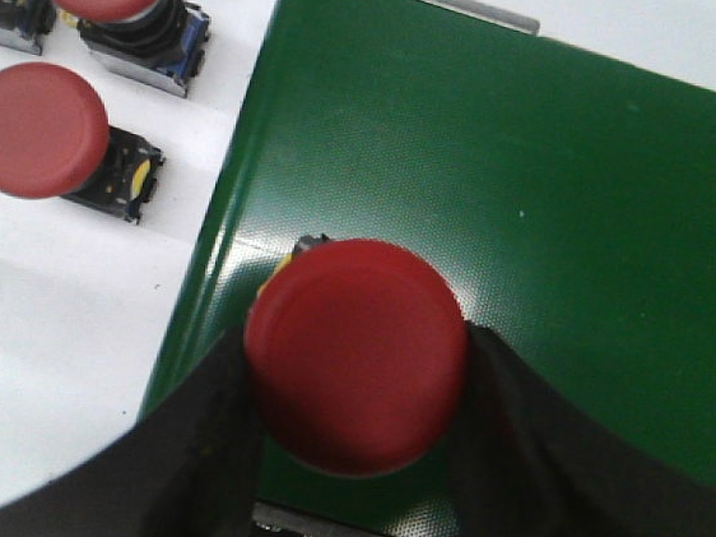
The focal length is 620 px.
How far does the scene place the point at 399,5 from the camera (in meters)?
0.18

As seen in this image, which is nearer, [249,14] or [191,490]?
[191,490]

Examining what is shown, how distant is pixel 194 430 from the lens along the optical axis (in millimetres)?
83

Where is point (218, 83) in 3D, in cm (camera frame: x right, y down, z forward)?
(-5.6, -7.4, 24.6)

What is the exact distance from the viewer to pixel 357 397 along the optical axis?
0.11 m

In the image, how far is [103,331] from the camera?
0.24 meters

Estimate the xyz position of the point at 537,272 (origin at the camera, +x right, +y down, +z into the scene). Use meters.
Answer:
(0.052, 0.001, 0.184)

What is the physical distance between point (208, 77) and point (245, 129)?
79 millimetres

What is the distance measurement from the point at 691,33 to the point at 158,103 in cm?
22.6

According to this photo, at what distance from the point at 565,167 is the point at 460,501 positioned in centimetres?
10.9

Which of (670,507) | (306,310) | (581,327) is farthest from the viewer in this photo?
(581,327)

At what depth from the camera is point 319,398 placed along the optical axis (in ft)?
0.36

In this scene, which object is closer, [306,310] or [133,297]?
[306,310]

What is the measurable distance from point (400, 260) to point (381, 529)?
0.315ft

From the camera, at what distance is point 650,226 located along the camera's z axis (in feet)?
0.61

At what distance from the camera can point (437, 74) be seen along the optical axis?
18.3 cm

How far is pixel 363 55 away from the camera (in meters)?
0.18

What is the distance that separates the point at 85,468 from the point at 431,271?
2.52 inches

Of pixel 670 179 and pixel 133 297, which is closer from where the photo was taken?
pixel 670 179

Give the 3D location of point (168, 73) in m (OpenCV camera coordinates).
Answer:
(-0.069, -0.071, 0.222)

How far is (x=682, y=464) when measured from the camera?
18.4 cm

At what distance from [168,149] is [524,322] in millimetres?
150

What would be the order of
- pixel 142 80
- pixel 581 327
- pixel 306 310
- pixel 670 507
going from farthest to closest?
pixel 142 80 → pixel 581 327 → pixel 306 310 → pixel 670 507
